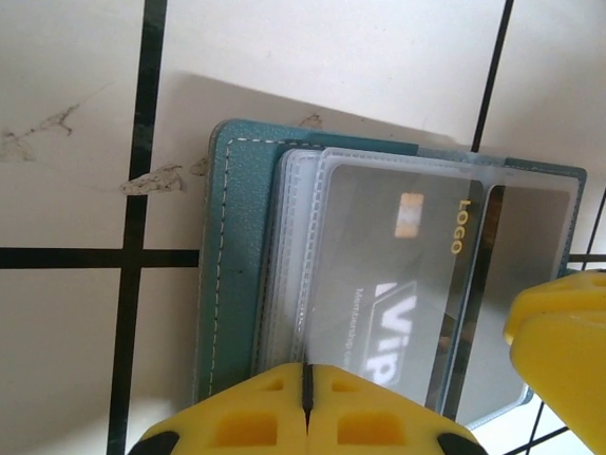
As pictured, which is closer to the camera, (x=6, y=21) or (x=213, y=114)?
(x=6, y=21)

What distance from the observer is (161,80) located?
7.9 cm

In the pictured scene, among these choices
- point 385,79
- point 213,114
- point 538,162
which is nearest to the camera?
point 213,114

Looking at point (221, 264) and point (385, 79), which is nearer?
point (221, 264)

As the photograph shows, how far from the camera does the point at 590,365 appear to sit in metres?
0.088

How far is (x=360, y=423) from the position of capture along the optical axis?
2.78 inches

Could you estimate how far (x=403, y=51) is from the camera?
0.108 metres

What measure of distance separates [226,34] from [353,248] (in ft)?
0.173

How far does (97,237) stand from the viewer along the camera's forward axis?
80 mm

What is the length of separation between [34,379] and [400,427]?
69 mm

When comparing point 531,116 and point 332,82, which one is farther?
point 531,116

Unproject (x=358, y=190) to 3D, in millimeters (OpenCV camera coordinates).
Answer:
(12, -8, 94)

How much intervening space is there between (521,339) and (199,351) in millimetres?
77

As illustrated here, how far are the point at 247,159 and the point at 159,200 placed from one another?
20mm

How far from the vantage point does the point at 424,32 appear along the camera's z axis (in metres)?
0.110

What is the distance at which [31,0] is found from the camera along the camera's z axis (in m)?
0.066

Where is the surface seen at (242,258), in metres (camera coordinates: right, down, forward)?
(-0.012, 0.006, 0.085)

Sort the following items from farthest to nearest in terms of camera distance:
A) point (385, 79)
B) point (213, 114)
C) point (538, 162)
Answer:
point (538, 162) > point (385, 79) > point (213, 114)

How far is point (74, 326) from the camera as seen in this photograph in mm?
81

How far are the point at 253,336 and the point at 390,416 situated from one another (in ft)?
0.110

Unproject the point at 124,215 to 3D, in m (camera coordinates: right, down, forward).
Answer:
(-0.035, -0.002, 0.081)

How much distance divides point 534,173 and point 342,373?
97 mm

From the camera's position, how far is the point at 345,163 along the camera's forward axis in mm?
91
